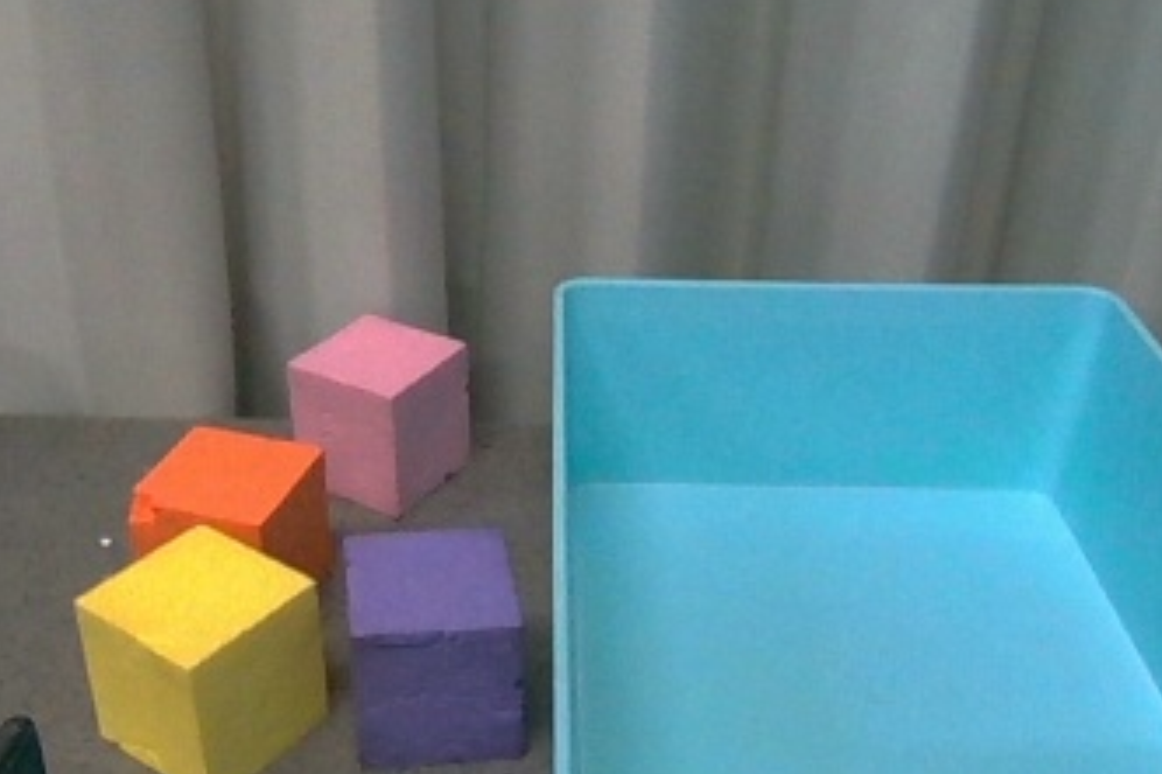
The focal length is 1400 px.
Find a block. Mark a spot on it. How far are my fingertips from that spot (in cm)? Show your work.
Where the fingertips would meet: at (587, 757), depth ~ 10.0 cm
Block: at (208, 674), depth ~ 45.1 cm
Forward = object depth - fingertip depth = 45.1 - 10.0 = 35.1 cm
Right of the fingertips ~ -9.5 cm
Down from the fingertips ~ 5.2 cm
Straight-line distance = sqrt(forward**2 + right**2 + down**2) = sqrt(35.1**2 + (-9.5)**2 + 5.2**2) = 36.7 cm
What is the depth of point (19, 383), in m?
0.71
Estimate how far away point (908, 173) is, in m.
0.65
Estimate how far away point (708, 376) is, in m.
0.63
